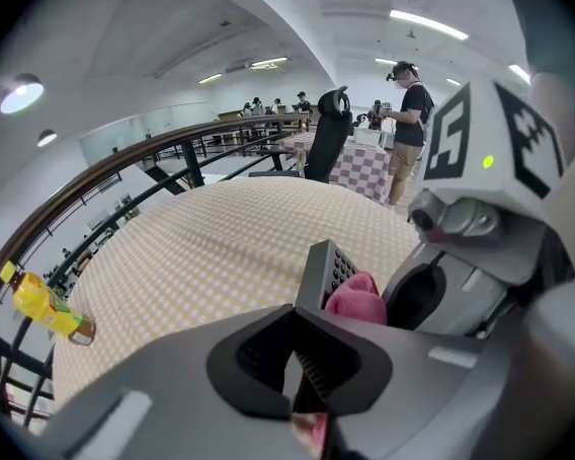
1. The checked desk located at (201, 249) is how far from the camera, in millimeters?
320 millimeters
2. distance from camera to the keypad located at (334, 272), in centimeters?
14.0 centimeters
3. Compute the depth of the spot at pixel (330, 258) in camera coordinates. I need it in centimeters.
14.5 centimeters
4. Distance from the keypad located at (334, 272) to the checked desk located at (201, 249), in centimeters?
29.9 centimeters
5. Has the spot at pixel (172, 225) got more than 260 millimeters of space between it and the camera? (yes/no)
Yes
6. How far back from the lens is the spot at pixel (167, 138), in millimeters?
594 millimeters
